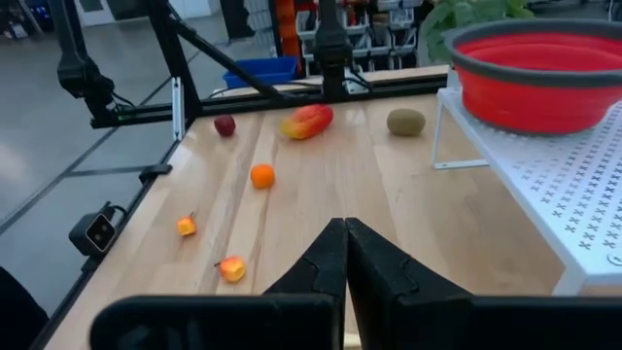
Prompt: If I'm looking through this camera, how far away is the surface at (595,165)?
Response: 0.284m or so.

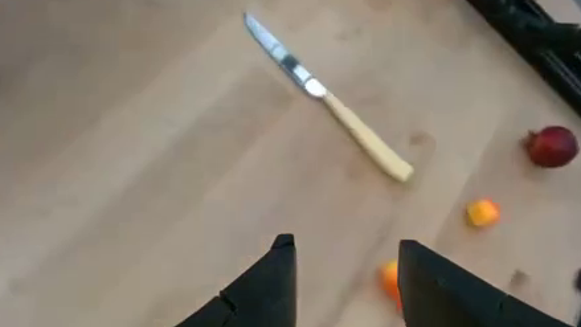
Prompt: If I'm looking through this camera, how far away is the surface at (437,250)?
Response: 0.399m or so.

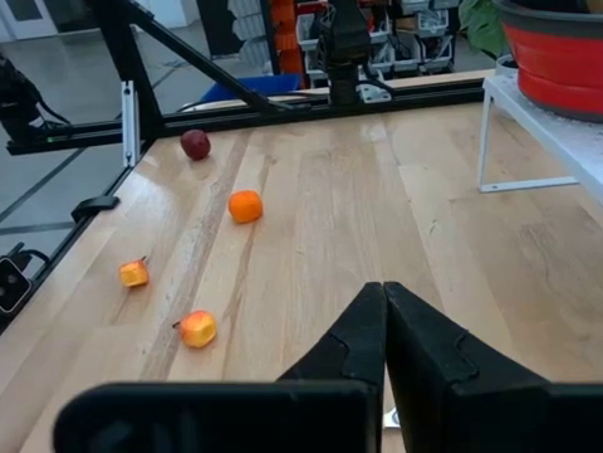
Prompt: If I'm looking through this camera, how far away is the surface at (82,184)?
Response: 2.686m or so.

